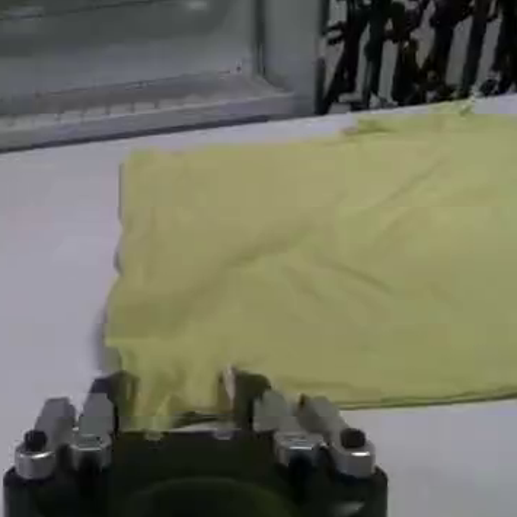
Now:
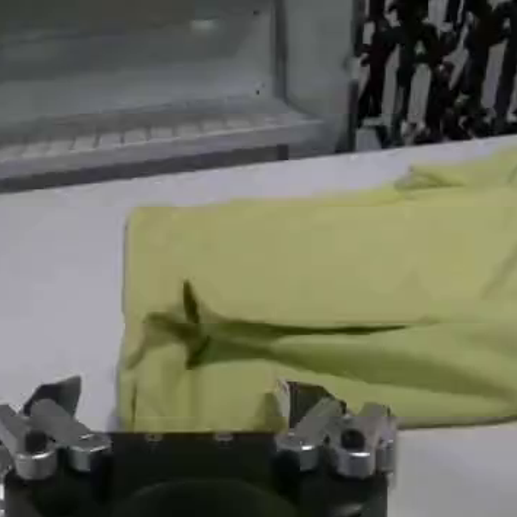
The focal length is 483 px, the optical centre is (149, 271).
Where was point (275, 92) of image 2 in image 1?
[255, 69]
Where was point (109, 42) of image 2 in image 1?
[96, 20]
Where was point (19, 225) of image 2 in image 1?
[7, 179]
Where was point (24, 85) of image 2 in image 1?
[14, 61]
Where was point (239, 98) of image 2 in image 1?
[221, 74]
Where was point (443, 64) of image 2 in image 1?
[408, 41]
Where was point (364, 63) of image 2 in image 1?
[336, 40]
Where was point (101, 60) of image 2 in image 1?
[88, 37]
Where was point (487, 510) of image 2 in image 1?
[331, 344]
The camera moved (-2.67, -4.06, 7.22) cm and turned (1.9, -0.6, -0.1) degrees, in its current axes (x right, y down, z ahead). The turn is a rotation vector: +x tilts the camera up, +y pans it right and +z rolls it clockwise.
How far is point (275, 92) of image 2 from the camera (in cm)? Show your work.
Same point in image 1: (255, 69)
Lens distortion: small
Without the rotation = (255, 69) rotated by (-1.9, 0.6, 0.1) degrees = (259, 87)
Disparity in x = 259 − 275 = -16 px
Pixels from centre = 259 − 149 = 110 px
Depth = (focal length × move right − pixels from centre × move ahead) / disparity = (483 × (-2.67) − 110 × 7.22) / (-16) = (-1289.61 − 794.2) / (-16) = -2083.81 / (-16) = 130.2 cm
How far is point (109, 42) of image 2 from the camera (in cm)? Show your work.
Same point in image 1: (96, 20)
Lens distortion: small
Without the rotation = (96, 20) rotated by (-1.9, 0.6, 0.1) degrees = (102, 40)
Disparity in x = 102 − 109 = -7 px, too small to triangulate
Depth by eye ≈ 124.3 cm
